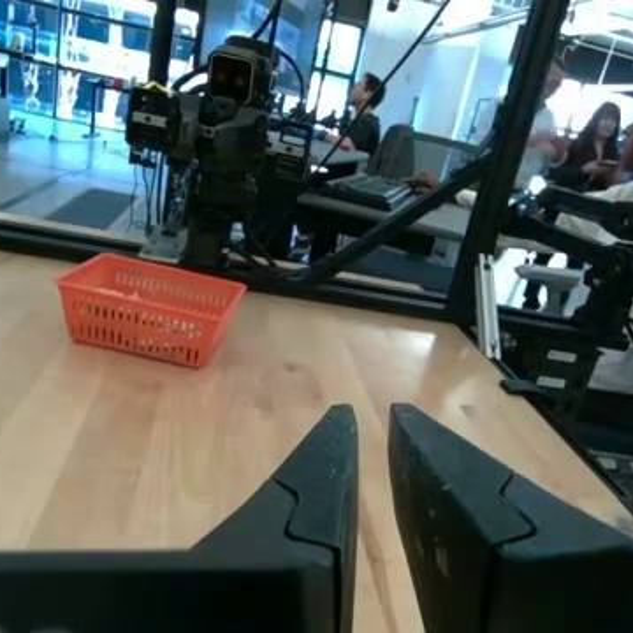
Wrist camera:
Based on this wrist cam shot, is the bin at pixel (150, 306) left of where the TCP is now? Reply YES or NO. Answer: YES
In the direction the gripper is pointing, how far off is the bin? Answer: 35.9 centimetres
